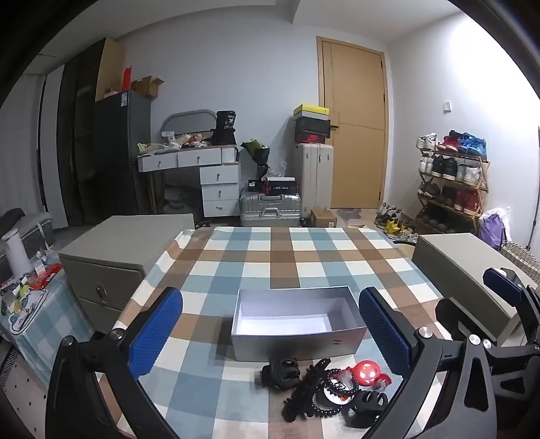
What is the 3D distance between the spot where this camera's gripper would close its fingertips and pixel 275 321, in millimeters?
232

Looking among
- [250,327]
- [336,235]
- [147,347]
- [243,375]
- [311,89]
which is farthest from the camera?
[311,89]

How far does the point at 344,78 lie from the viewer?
1784 mm

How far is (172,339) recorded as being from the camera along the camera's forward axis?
10.96 inches

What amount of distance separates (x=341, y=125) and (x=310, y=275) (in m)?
2.141

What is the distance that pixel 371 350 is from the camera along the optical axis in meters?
0.259

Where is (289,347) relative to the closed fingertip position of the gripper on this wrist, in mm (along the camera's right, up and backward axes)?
(25, -118, -110)

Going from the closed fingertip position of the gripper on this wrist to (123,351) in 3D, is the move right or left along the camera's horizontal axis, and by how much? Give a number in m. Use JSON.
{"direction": "left", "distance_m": 0.054}

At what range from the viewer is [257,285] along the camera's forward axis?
42.8 centimetres

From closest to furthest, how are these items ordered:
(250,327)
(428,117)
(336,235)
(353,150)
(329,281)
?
(250,327) < (329,281) < (336,235) < (428,117) < (353,150)

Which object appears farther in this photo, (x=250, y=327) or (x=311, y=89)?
(x=311, y=89)

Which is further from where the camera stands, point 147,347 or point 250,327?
point 250,327

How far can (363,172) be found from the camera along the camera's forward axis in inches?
88.57

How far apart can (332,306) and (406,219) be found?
202.7 centimetres

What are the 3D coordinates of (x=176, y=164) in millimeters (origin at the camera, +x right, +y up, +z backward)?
(-822, 575, -1613)

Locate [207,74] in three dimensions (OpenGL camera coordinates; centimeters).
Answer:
(-67.8, 167.2, -168.0)

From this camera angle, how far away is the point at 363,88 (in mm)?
1836

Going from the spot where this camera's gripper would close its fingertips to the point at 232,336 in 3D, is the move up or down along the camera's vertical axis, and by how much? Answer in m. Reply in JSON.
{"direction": "down", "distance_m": 0.096}

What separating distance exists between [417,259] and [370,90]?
229.8cm

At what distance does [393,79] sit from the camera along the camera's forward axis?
172.9 cm

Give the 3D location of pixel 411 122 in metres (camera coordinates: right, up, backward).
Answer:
(1.543, 1.187, -1.651)

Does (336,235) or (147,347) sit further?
(336,235)

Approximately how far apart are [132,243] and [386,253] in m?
0.732

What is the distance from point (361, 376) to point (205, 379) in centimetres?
21.2

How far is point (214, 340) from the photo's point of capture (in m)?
0.288

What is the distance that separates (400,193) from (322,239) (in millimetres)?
2052

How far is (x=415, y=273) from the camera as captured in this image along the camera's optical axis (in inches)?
17.25
